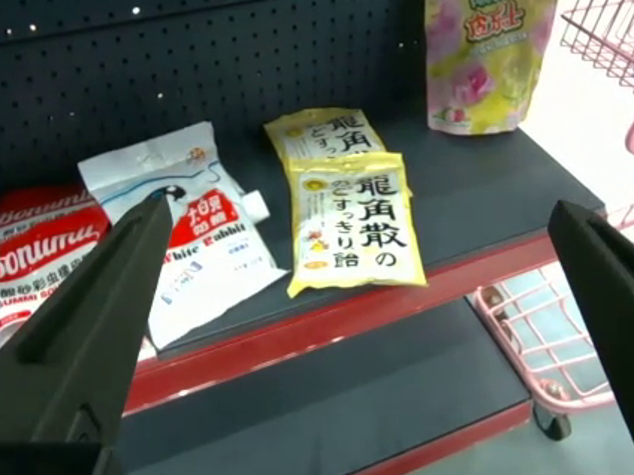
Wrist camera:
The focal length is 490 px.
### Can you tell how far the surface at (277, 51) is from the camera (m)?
0.580 meters

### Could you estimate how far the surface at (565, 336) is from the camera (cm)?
99.2 centimeters

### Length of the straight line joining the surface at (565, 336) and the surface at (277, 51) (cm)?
81.3 centimeters

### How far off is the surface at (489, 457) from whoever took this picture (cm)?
85.0 centimeters

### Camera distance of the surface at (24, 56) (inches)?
19.1 inches

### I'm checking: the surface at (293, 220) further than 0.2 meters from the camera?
Yes

